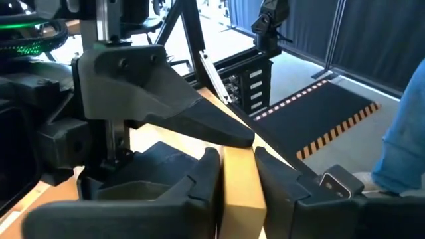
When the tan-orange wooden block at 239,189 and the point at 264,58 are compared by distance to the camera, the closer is the tan-orange wooden block at 239,189.
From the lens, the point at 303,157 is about 139 cm away.
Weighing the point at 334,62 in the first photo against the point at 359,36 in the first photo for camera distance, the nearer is the point at 359,36 in the first photo.
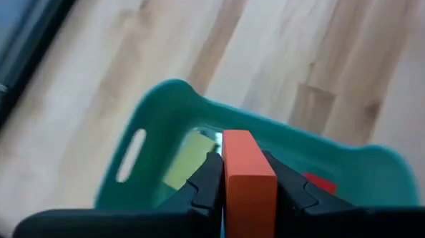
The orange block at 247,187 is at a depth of 7 cm.
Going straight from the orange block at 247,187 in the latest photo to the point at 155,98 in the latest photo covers 14 cm.
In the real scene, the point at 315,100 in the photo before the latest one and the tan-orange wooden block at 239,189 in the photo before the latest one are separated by 188 cm, point to point.
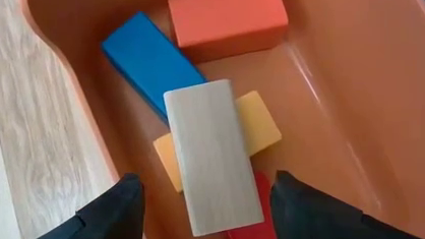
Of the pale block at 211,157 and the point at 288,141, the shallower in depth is the pale block at 211,157.
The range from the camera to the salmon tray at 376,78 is 17 cm.
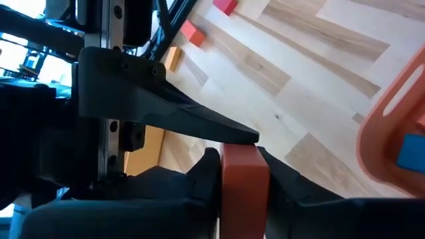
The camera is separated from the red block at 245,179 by 7 cm.
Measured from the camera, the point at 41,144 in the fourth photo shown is 11 cm away.
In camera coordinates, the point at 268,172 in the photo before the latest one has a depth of 20 cm.
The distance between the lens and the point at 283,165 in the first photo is 8 cm.
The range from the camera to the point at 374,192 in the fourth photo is 21 cm.
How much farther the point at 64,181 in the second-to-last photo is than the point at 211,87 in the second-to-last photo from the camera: 4 cm.
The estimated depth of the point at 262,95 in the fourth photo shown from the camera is 34 cm.
